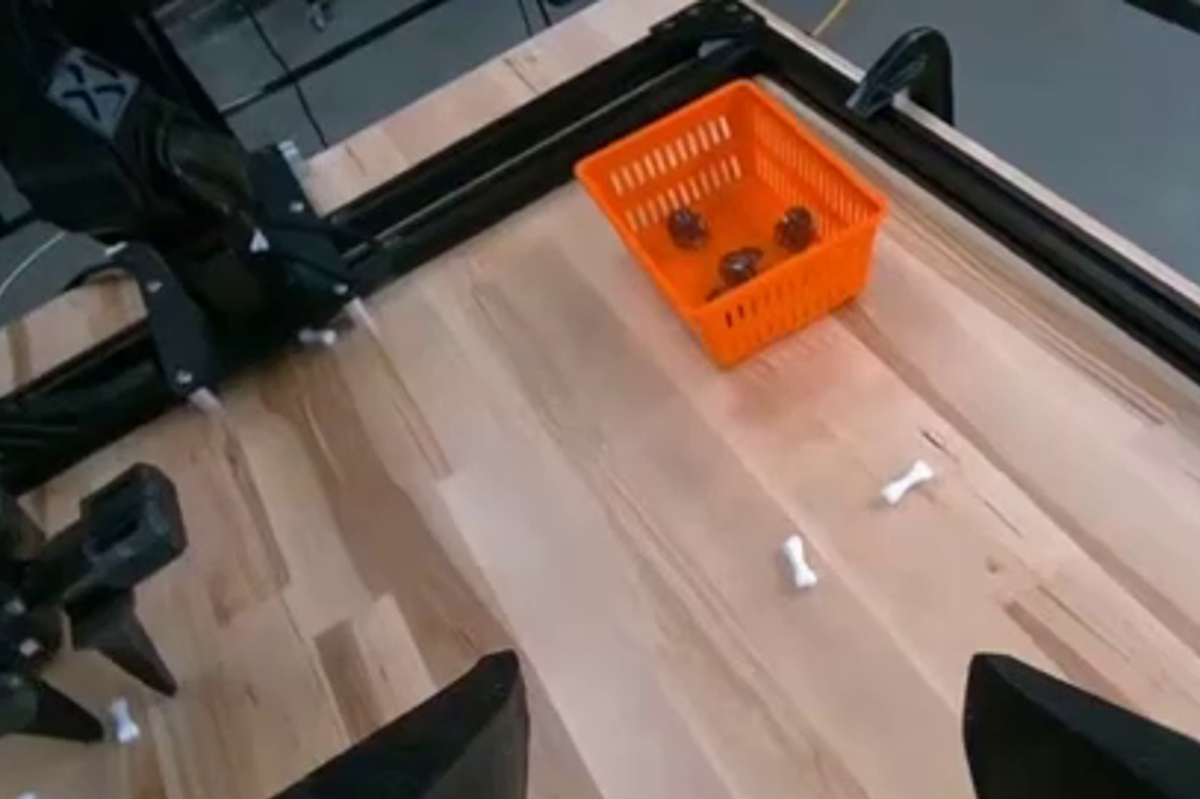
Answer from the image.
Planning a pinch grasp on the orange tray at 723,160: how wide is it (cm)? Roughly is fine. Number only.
12
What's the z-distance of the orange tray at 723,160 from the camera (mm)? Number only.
561
